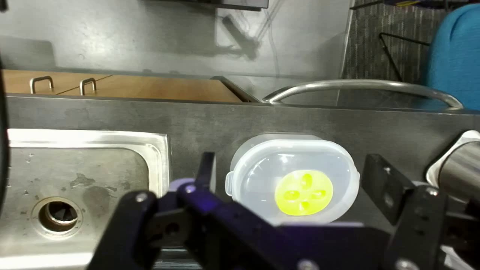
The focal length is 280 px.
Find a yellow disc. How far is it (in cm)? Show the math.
Position in the image: (304, 190)
Edges: (275, 192), (332, 192)
Size in the image = 332 - 275 = 57 px
True size ≈ 10.8 cm
Depth = focal length × true size / size in the image = 280 × 10.8 / 57 = 53.1 cm
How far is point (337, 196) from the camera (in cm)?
55.3
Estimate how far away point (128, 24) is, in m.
1.32
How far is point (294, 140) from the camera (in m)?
0.53
